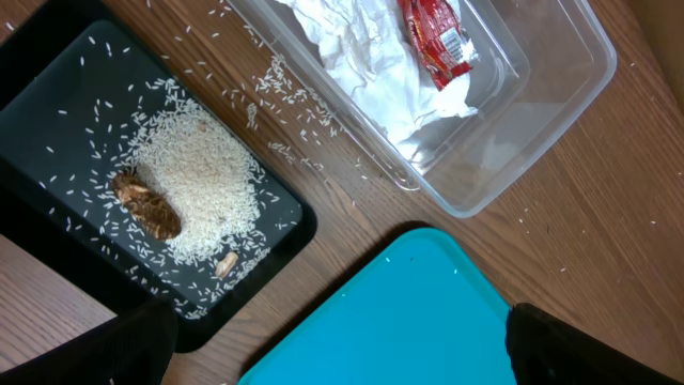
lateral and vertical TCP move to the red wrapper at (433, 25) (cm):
right: 8.0 and up: 7.2
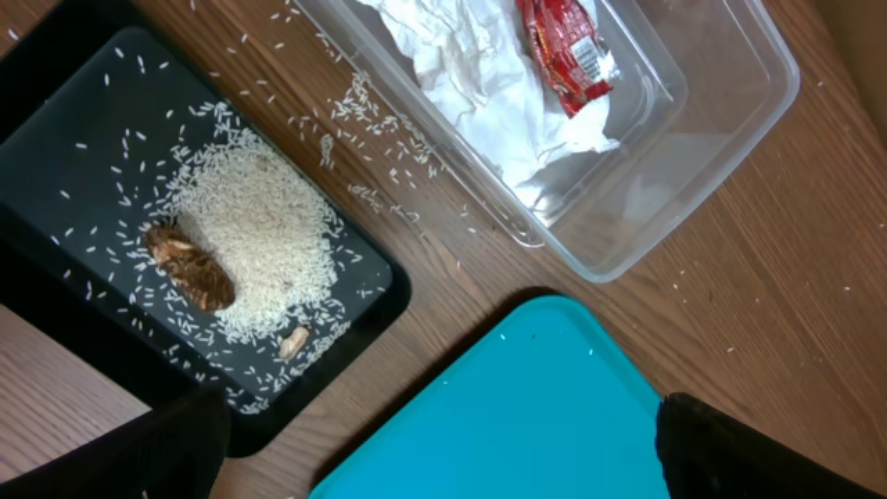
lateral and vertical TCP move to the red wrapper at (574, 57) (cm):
right: 8.9 and up: 5.6
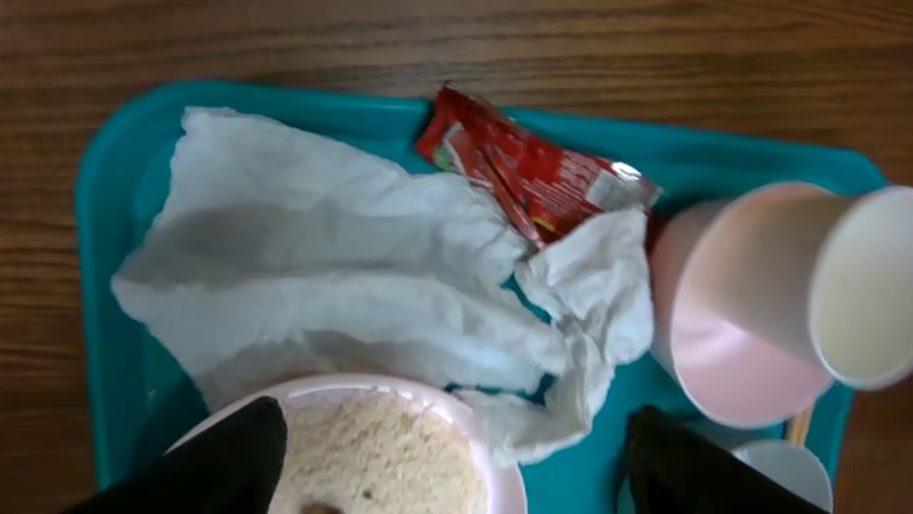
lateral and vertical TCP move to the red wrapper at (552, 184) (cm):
right: 4.2 and up: 1.0
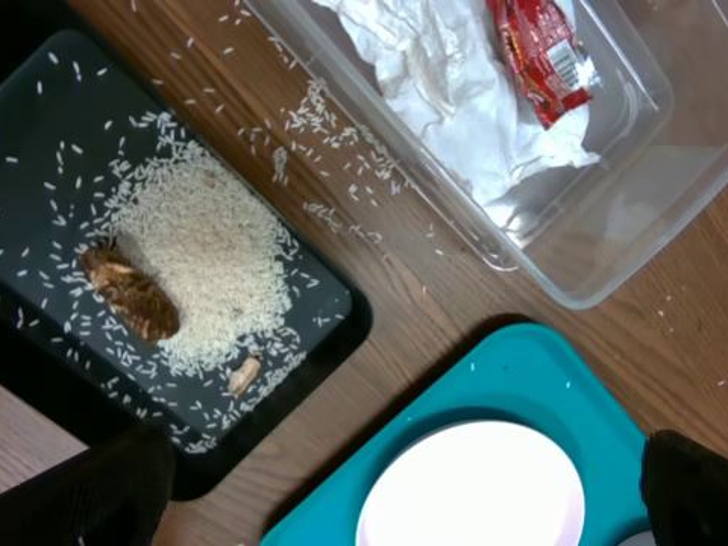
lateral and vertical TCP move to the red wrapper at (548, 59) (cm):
right: 8.7 and up: 5.8
